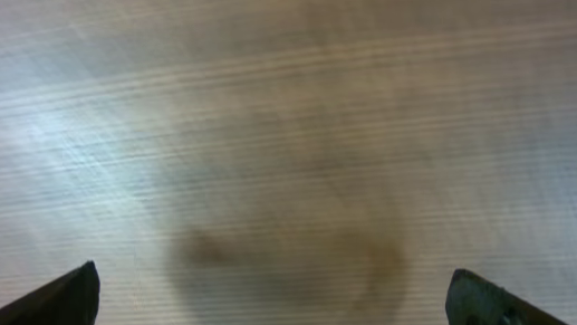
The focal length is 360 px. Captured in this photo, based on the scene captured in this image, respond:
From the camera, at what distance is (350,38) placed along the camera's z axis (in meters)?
0.12

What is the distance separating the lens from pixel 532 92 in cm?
11.2

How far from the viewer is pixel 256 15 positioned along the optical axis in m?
0.12

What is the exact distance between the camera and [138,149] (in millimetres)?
120

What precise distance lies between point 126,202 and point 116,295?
1.25 inches

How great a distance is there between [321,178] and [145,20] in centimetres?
7.9

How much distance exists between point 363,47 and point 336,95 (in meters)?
0.02

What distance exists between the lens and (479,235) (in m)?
0.11

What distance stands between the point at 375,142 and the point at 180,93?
0.07 meters

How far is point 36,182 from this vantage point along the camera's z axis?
0.12m

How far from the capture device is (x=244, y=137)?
118 mm

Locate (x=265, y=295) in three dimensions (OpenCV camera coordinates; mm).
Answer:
(-8, 43, 118)

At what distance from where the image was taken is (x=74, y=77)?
0.398ft

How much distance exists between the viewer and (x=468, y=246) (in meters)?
0.11

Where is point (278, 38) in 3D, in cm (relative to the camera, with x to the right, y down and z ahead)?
(-0.3, -4.0, 11.7)

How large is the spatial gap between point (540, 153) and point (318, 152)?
0.07 m

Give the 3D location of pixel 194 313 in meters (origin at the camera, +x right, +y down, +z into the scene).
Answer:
(-0.031, 0.050, 0.120)

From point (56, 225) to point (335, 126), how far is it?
0.333 ft
